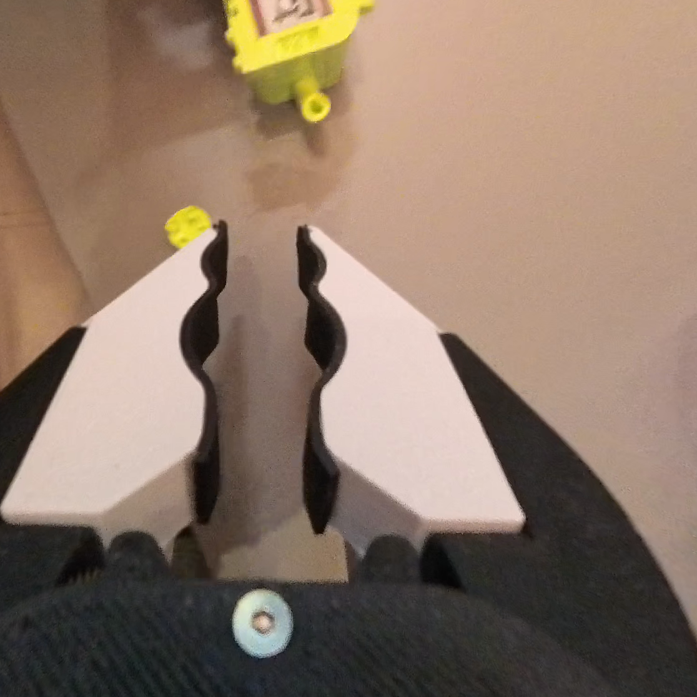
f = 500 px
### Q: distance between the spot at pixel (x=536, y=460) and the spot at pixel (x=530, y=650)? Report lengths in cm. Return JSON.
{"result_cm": 2.8}

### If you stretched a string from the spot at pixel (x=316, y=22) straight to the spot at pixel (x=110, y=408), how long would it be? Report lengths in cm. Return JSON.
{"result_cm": 11.8}

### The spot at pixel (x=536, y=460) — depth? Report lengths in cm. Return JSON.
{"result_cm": 7.9}

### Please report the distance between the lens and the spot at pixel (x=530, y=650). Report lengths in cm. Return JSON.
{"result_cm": 5.7}

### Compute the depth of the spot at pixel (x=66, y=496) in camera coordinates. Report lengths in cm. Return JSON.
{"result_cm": 6.3}

